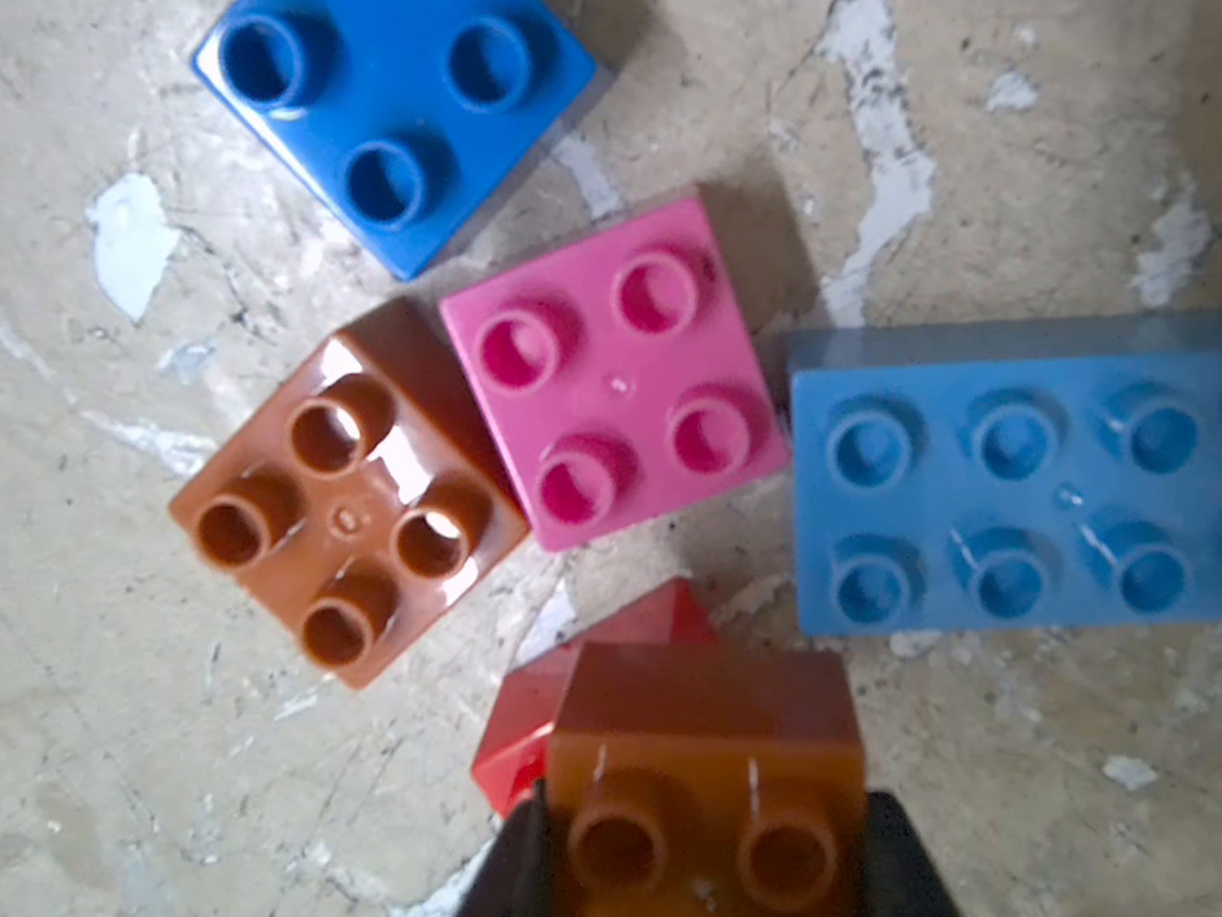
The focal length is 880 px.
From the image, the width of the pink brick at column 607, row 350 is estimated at 3.0 centimetres.
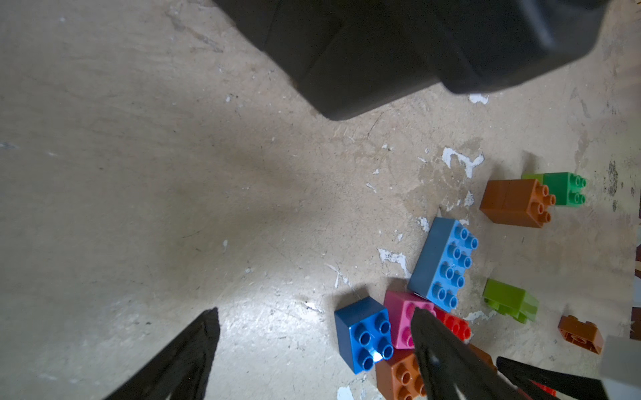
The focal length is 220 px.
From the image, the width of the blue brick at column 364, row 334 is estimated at 3.5 centimetres.
